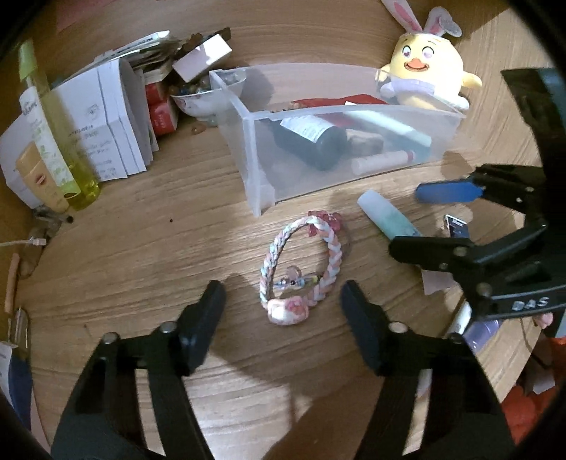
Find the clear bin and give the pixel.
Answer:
(318,117)

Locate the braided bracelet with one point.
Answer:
(301, 269)

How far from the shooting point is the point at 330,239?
0.14m

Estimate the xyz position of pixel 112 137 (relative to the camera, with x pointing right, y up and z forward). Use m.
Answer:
(-0.169, 0.091, 0.151)

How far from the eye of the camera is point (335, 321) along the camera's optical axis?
0.11m

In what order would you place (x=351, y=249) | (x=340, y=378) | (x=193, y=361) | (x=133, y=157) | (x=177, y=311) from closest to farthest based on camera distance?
(x=193, y=361)
(x=340, y=378)
(x=177, y=311)
(x=351, y=249)
(x=133, y=157)

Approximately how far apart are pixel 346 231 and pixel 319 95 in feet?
0.70

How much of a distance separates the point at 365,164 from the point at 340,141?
4.5cm

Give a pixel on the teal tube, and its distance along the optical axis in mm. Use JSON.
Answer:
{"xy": [386, 216], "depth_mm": 145}

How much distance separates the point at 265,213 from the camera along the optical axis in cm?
16.2

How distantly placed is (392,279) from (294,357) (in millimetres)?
80

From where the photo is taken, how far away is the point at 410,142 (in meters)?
0.17

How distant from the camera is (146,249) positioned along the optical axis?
14.1 centimetres

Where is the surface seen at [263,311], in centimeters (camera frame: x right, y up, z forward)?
(-1.1, -4.7, 11.8)

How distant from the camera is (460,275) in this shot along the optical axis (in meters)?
0.08

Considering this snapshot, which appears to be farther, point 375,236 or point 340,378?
point 375,236

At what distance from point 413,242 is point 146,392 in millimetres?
181

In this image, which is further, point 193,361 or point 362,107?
point 362,107

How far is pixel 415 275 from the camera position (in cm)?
12.9

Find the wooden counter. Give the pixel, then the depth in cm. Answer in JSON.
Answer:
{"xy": [124, 248], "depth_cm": 14.1}

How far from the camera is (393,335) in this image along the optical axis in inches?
2.61
